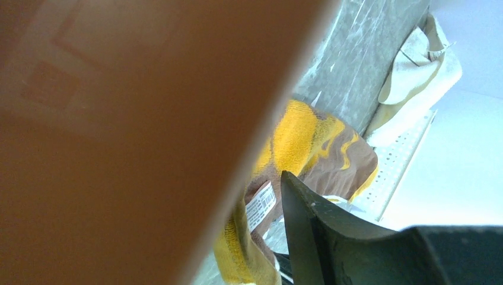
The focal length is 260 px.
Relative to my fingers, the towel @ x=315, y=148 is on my right.
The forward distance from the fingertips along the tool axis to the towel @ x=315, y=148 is 0.075 m.
